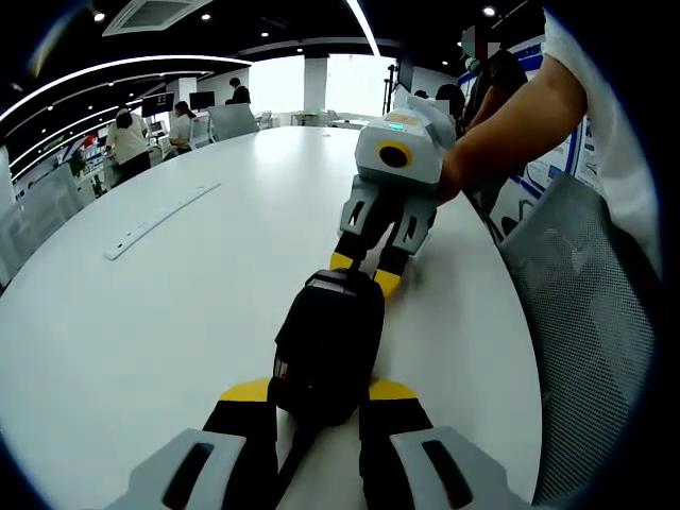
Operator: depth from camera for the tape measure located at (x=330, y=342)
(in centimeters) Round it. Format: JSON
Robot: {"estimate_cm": 9}
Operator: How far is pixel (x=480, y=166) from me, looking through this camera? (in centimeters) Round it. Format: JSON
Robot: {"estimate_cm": 21}
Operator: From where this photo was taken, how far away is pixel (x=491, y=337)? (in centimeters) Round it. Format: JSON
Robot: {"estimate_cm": 18}
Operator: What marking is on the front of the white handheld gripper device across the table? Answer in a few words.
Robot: A yellow ring around a dark center
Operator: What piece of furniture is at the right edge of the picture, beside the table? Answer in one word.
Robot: Chair
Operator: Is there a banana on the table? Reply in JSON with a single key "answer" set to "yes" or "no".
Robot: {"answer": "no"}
